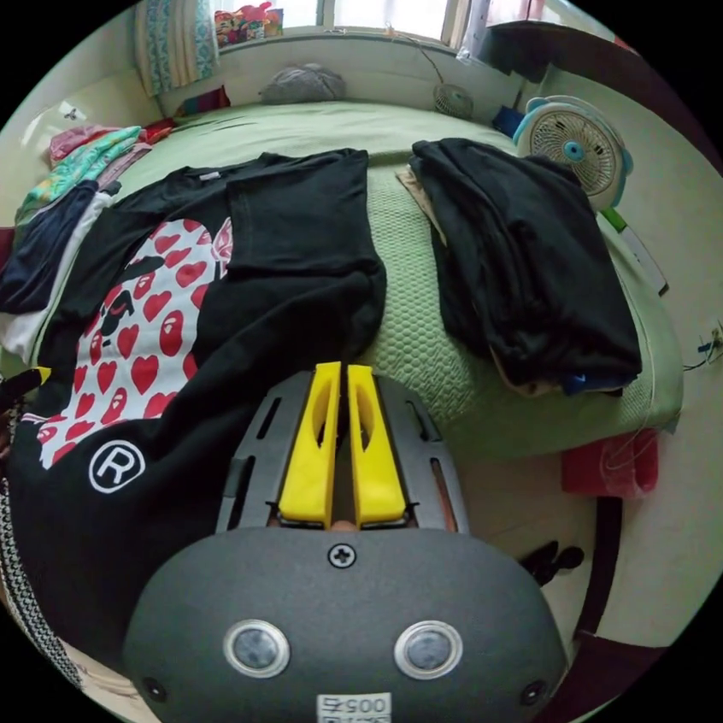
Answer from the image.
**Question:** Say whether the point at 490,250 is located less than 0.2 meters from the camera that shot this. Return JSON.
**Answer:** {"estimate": true}

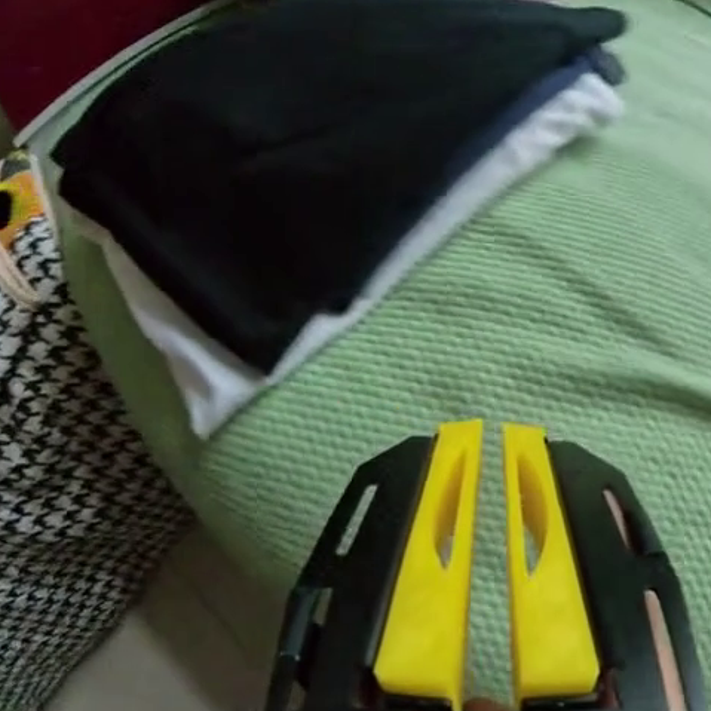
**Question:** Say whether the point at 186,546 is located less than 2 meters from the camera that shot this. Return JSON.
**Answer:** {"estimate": true}

